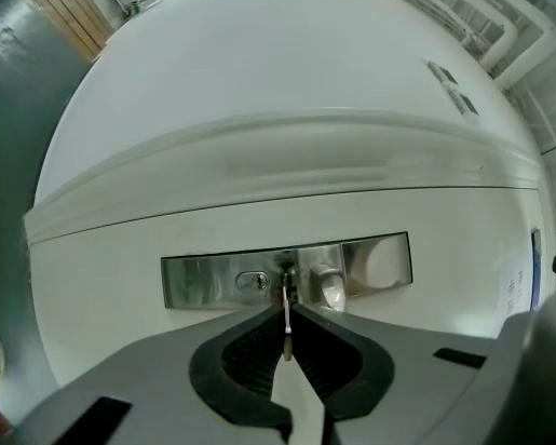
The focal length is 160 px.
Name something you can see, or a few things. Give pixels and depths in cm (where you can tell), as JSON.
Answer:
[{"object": "handle", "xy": [329, 288]}, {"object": "thin silver key", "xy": [286, 314]}, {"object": "small keyhole", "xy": [254, 282], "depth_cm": 16.9}, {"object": "steel lock plate", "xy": [209, 277], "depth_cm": 17.2}]

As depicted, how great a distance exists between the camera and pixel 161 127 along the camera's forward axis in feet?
0.64

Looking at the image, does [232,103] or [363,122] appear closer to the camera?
[363,122]

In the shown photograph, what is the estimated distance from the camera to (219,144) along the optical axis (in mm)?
183

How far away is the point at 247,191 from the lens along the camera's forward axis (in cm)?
18.7

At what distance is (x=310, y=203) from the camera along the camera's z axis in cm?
18.4

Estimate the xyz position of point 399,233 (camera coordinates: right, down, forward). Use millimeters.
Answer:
(152, 14, 174)

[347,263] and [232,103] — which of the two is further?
[232,103]

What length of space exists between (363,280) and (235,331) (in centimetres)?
15.3

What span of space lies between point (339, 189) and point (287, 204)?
0.07 meters

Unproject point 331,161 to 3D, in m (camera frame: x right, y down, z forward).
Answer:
(0.064, -0.073, 0.183)

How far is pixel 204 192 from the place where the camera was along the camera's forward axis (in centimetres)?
18.8

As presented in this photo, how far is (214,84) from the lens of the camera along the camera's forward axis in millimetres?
214

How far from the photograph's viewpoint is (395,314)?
16.4 centimetres

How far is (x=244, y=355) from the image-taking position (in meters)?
0.06

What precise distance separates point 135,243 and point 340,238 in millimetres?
272

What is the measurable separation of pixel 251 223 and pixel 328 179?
0.10 meters
